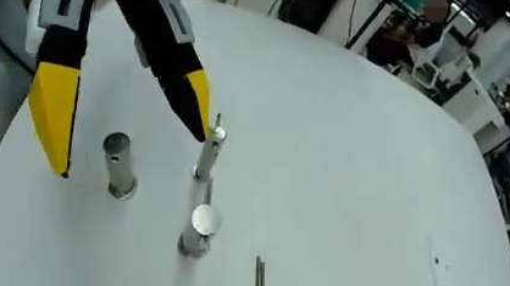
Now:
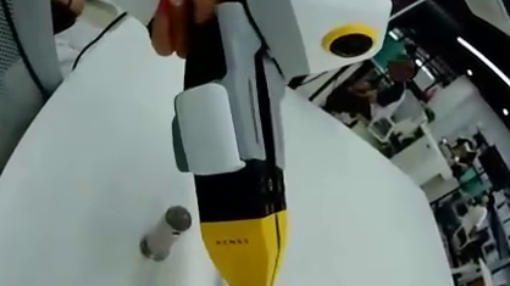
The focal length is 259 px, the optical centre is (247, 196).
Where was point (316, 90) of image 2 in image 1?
[352, 38]
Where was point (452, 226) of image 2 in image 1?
[508, 179]
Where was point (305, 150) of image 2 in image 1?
[314, 82]
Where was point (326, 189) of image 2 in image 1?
[340, 120]
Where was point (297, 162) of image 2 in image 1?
[302, 94]
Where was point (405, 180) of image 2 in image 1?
[450, 122]
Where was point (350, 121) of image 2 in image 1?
[394, 69]
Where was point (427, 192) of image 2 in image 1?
[480, 141]
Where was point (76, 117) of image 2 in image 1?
hidden
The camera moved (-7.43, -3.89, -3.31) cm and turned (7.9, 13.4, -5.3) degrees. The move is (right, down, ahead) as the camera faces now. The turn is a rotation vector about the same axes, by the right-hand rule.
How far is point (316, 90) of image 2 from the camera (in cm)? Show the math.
Match in image 1: (352, 38)
Lens distortion: too large to triangulate
Depth ≈ 178.0 cm
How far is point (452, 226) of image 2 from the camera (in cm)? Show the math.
Match in image 1: (508, 179)
Lens distortion: too large to triangulate
Depth ≈ 324.3 cm
